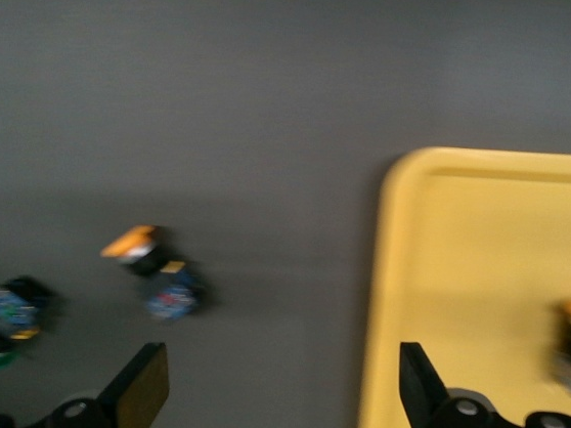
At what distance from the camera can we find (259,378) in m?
0.371

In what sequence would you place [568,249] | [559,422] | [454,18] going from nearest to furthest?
[559,422], [454,18], [568,249]

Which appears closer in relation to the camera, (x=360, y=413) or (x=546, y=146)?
(x=546, y=146)

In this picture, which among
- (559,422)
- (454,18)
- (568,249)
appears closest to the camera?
(559,422)

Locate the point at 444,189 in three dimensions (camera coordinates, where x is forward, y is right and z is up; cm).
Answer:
(31.3, 12.8, 1.9)

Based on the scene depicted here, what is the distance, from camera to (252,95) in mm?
313

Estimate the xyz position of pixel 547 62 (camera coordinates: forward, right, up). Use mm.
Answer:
(289, 198, 114)

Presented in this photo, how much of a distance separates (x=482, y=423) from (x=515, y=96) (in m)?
0.278

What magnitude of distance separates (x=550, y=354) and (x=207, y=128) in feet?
1.176

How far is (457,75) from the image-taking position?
0.296 m

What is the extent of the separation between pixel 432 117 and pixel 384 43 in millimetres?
67

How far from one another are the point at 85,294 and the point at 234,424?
0.188 meters

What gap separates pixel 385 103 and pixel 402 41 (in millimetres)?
47

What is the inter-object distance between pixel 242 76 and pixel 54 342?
30.2cm

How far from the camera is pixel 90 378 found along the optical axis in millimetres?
386

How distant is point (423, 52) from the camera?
0.968 feet

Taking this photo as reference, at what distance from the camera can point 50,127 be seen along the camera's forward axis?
33.2 cm

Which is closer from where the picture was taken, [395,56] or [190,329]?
[395,56]

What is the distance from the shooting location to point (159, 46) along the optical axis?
311 mm

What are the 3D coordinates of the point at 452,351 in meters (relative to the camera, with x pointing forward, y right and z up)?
(0.346, 0.150, -0.123)

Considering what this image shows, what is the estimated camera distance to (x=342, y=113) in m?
0.310

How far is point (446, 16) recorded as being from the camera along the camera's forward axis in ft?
0.945

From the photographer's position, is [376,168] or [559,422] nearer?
[559,422]
